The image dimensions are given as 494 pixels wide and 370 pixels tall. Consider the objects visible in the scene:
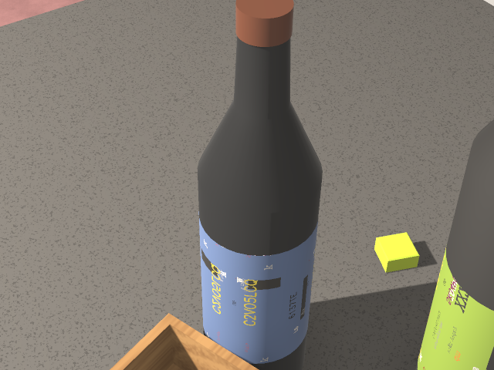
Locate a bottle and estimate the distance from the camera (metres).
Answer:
(259, 203), 0.485 metres

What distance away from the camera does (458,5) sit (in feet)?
3.335

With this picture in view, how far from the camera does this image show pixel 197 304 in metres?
0.675

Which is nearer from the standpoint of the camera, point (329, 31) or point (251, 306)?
point (251, 306)

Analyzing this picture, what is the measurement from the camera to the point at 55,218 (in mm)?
744

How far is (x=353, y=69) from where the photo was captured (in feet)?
3.004

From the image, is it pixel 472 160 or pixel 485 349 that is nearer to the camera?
pixel 472 160

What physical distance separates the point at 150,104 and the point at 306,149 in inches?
15.76

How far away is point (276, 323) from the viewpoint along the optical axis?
560 mm

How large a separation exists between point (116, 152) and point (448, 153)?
12.48 inches

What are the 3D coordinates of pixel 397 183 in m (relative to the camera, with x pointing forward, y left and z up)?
(0.783, -0.139, 0.002)

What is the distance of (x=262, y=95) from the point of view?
1.504 feet

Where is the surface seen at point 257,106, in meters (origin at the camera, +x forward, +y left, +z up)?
(0.464, -0.006, 0.043)

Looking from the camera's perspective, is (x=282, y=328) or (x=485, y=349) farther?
(x=282, y=328)

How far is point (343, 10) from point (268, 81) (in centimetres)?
58.1

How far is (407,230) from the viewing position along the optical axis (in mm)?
738

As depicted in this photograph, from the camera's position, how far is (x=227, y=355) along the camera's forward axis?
1.901ft

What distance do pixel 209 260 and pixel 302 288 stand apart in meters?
0.064
